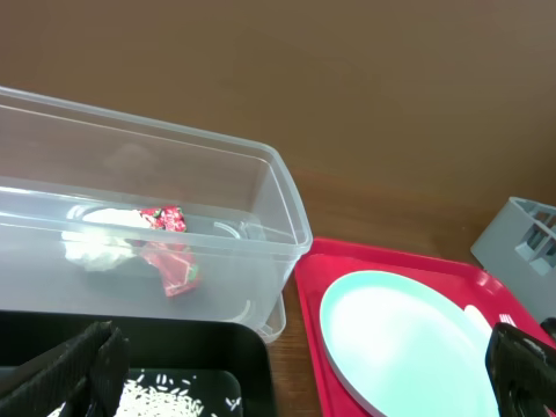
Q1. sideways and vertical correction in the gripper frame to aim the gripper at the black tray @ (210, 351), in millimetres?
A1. left by 69 / down by 136

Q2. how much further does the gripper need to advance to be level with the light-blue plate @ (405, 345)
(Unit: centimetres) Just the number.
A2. 19.3

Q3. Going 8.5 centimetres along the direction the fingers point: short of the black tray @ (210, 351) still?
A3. Yes.

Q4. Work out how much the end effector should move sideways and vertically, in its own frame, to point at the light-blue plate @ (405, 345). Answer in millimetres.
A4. right by 94 / down by 202

